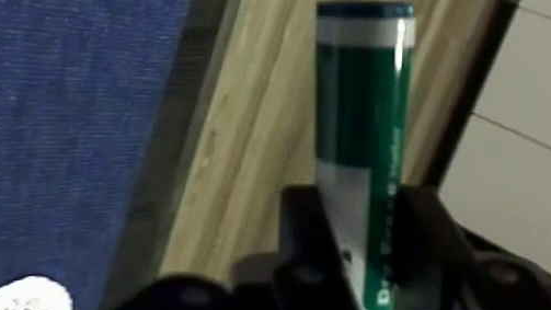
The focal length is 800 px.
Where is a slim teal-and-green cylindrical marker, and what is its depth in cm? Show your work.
Position in the image: (362, 26)
Edge pixels: (317, 170), (401, 171)
Size in pixels = sqrt((401 - 317)**2 + (171 - 170)**2) = 84 px
True size ~ 1.6 cm
Distance from the camera = focal length * true size / size in pixels = 800 * 1.6 / 84 = 15.2 cm
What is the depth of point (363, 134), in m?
0.15
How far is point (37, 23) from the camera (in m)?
0.44
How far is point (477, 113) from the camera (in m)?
3.30
